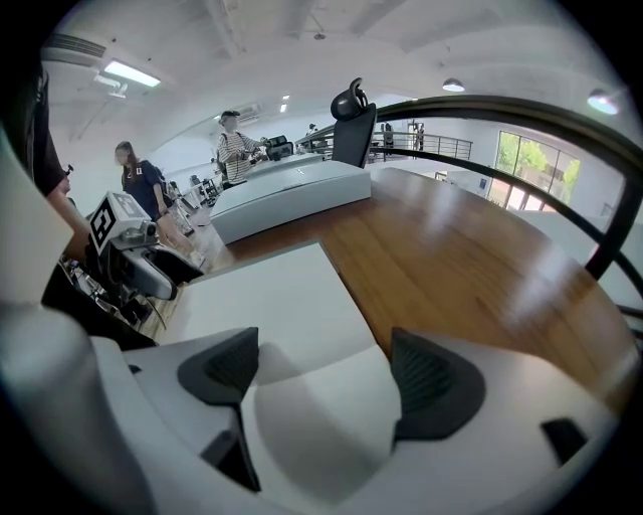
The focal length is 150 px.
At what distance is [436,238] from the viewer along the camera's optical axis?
180mm

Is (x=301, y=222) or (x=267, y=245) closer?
(x=267, y=245)

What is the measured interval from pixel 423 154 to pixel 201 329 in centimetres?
86.2

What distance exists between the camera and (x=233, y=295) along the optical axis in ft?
0.517

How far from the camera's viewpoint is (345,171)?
0.293 metres

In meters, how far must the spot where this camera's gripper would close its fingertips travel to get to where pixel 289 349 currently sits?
0.026

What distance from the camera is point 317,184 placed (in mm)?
262

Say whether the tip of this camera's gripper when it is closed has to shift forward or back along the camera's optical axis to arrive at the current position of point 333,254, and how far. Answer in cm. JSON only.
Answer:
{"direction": "forward", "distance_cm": 8.7}

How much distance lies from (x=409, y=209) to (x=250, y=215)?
289mm

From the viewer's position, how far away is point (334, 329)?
112 mm

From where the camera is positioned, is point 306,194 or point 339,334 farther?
point 306,194

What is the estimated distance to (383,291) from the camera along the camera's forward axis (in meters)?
0.138

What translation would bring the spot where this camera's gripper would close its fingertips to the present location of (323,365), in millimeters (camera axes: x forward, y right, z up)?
(-15, 9, -24)

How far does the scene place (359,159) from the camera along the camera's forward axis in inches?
23.15

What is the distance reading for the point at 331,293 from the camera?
5.56 inches

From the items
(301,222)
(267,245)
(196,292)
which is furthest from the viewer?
(301,222)

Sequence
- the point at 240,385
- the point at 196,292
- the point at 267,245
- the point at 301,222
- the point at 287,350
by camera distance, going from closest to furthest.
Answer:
the point at 240,385 → the point at 287,350 → the point at 196,292 → the point at 267,245 → the point at 301,222

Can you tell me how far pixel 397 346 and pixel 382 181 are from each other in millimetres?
449

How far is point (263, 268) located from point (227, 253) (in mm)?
103

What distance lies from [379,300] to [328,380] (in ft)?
0.263

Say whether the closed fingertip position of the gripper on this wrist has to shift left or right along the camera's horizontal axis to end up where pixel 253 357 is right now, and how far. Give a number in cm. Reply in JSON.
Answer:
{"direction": "left", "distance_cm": 3.3}

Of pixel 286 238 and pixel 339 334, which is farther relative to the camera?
pixel 286 238

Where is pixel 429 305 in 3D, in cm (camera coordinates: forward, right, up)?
(11.4, 9.7, -4.5)

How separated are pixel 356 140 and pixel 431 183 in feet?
1.412

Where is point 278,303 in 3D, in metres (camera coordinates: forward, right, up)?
(0.141, -0.040, -0.047)

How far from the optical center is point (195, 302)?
0.156 meters

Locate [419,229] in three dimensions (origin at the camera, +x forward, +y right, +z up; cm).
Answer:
(20.2, 14.8, 3.7)
